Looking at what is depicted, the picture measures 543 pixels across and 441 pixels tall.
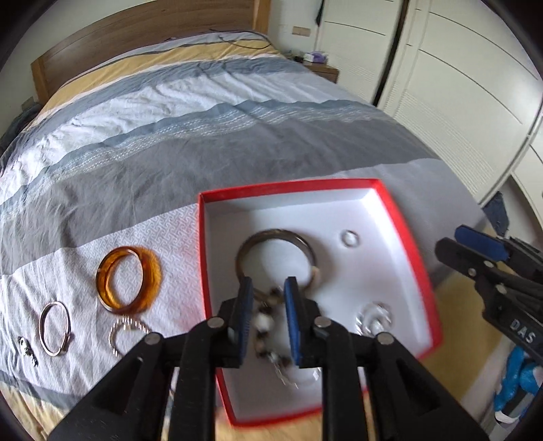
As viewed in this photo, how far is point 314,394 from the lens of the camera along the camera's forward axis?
135mm

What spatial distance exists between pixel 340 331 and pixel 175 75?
86.3 cm

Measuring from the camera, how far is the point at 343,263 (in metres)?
0.202

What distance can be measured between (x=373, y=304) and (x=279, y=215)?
13.6cm

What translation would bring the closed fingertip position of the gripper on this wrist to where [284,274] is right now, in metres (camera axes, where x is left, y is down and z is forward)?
(-0.015, 0.008, 0.060)

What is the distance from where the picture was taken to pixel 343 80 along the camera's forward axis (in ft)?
3.984

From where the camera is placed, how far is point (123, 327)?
0.480 ft

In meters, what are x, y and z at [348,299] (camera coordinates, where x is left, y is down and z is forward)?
(-0.077, 0.069, 0.183)

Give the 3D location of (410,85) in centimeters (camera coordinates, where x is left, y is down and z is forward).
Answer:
(-81.0, -81.7, 77.3)

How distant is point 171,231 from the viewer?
20.4cm

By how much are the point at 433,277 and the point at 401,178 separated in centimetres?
17.1

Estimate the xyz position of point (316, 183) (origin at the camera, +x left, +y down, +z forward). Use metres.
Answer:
(-0.049, -0.046, 0.206)

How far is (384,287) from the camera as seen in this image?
0.629ft

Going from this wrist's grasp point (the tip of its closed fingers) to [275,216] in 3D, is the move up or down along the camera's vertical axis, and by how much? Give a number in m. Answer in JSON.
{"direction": "up", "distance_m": 0.047}

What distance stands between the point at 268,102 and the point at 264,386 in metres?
0.479

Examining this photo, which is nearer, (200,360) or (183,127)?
(200,360)

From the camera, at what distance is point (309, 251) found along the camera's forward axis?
0.644 feet

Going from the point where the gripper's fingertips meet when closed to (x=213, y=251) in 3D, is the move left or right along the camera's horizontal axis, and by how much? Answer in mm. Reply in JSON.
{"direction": "left", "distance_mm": 53}

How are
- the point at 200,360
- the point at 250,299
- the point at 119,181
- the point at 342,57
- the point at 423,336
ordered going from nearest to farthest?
the point at 200,360
the point at 250,299
the point at 423,336
the point at 119,181
the point at 342,57

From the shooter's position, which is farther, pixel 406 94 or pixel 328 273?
pixel 406 94

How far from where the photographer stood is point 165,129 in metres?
0.316

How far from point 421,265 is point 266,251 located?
16.1cm

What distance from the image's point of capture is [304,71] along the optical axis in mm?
661

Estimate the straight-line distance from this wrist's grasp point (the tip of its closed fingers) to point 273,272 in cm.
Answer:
6.0

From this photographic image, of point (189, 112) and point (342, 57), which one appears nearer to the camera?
point (189, 112)

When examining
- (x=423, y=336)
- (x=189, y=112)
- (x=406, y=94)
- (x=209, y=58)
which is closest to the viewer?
(x=423, y=336)

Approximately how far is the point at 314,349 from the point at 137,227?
0.717 feet
